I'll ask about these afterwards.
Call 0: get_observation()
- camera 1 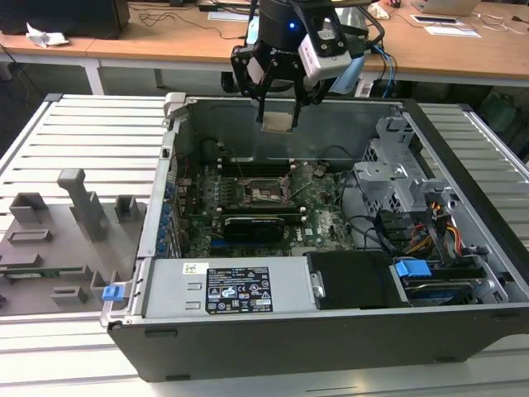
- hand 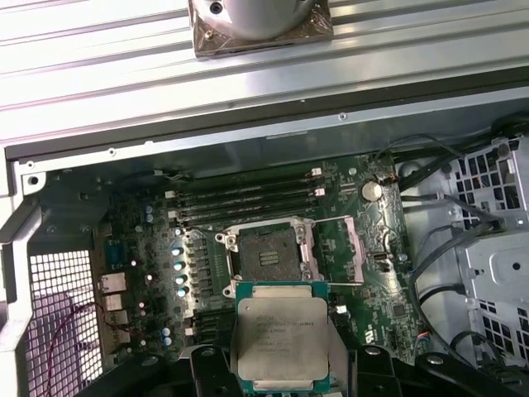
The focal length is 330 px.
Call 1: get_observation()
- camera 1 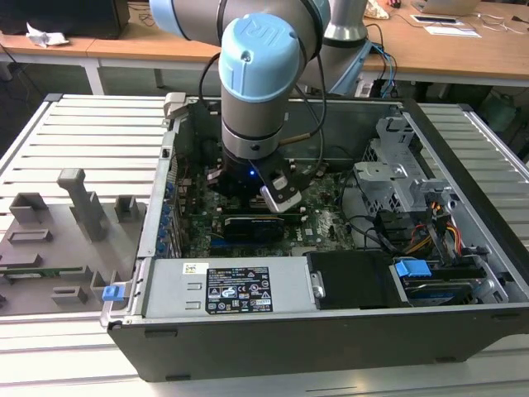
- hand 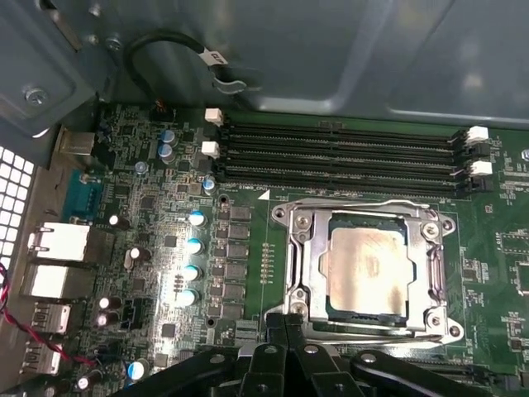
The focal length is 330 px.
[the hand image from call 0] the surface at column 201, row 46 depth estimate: 36.6 centimeters
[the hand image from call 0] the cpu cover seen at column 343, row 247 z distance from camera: 33.3 centimeters
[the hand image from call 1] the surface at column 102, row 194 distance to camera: 18.6 centimeters
